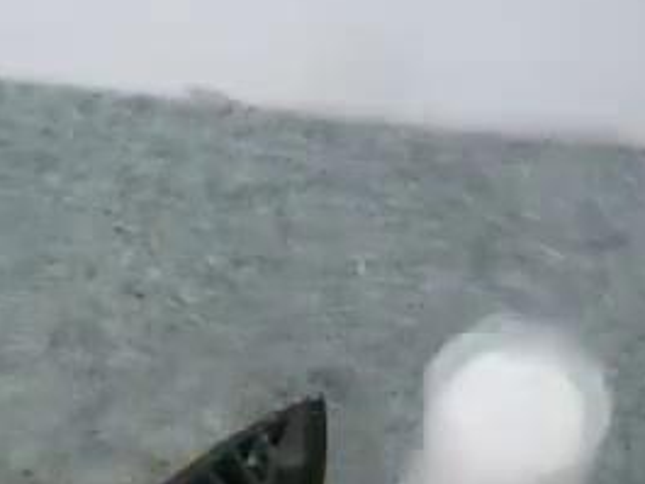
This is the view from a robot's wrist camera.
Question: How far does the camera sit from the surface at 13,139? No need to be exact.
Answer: The surface at 13,139 sits about 0.44 m away.

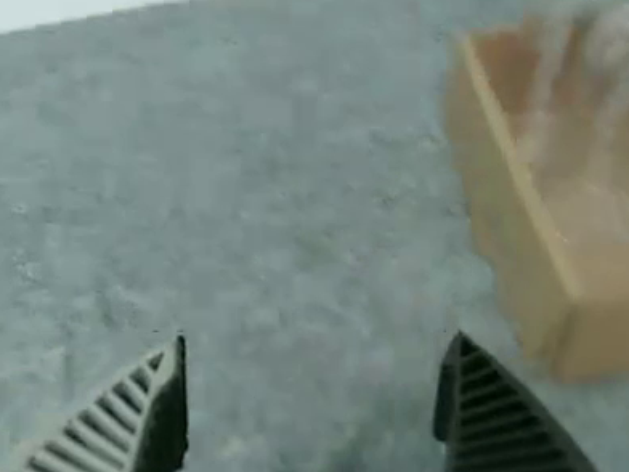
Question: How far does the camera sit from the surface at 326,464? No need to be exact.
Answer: The surface at 326,464 sits about 0.23 m away.

